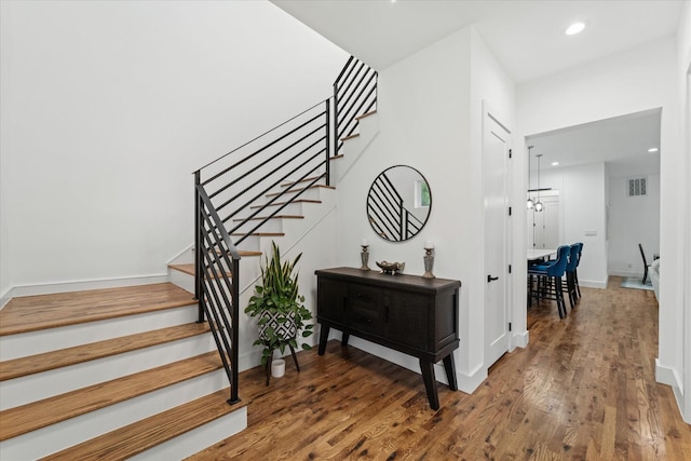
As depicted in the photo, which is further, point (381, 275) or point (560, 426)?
point (381, 275)

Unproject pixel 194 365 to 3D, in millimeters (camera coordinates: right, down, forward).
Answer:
(-1021, 915, 2035)

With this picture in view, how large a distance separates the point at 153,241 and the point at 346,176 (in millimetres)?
2259

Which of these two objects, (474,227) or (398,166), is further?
(398,166)

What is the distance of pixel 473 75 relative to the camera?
2.47 meters

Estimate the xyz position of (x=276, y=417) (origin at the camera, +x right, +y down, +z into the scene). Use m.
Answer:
(-0.47, 1.29, 2.07)

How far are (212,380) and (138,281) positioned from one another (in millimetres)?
1823

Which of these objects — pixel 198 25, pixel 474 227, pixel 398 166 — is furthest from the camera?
pixel 198 25

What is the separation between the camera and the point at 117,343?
195cm

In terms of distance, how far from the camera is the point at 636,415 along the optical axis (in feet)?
6.91

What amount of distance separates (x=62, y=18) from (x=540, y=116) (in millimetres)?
4794

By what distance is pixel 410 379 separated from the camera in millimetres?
2617

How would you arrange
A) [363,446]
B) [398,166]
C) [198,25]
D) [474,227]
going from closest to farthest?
[363,446]
[474,227]
[398,166]
[198,25]

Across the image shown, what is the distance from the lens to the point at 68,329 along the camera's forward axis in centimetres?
189

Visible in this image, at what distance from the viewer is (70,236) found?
9.45 feet

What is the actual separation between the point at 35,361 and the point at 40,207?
1.75 meters

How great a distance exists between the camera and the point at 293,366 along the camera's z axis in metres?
2.84

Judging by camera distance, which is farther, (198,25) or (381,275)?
(198,25)

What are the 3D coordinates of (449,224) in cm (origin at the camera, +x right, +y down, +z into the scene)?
(89, -6, 257)

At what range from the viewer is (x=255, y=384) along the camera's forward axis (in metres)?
2.49

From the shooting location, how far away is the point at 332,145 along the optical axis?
465 cm

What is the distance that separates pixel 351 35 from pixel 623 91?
2503 millimetres

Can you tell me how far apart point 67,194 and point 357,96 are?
3.30 m
